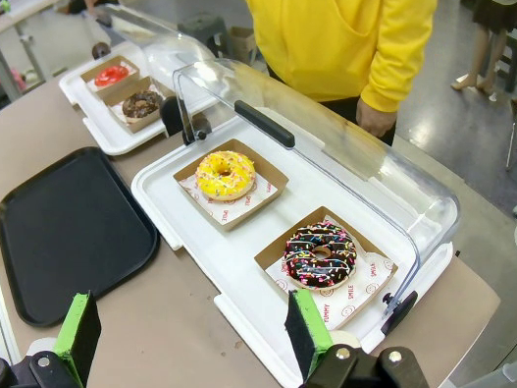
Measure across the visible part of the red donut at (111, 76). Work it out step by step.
Real size ≈ 10.3 cm
Edges: (94, 82), (128, 68)
Size in the image = √((128 − 94)² + (82 − 68)²) = 37 px
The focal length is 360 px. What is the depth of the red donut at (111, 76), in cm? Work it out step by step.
Distance = focal length × real size / size in the image = 360 × 10.3 / 37 = 100.2 cm
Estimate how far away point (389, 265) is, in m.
0.413
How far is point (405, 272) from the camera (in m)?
0.416
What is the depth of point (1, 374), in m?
0.087
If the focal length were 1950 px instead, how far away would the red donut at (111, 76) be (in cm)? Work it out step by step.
Distance = focal length × real size / size in the image = 1950 × 10.3 / 37 = 542.8 cm
